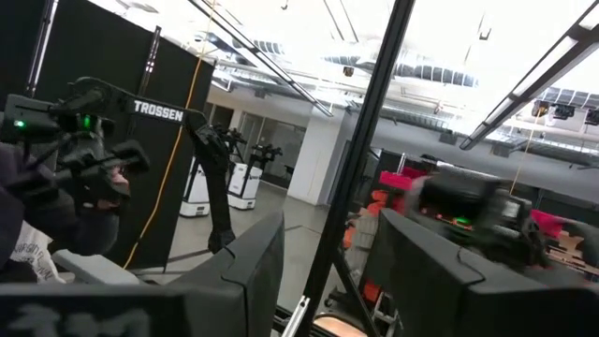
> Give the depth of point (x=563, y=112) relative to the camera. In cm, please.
about 370.8 centimetres
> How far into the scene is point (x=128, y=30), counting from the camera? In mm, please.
about 1835 millimetres
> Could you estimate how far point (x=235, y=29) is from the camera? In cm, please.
about 412.9 centimetres
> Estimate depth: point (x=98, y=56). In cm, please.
about 173.9 centimetres
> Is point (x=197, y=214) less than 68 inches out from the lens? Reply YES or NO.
NO
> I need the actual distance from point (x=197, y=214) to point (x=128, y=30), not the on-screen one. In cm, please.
about 269.5 centimetres
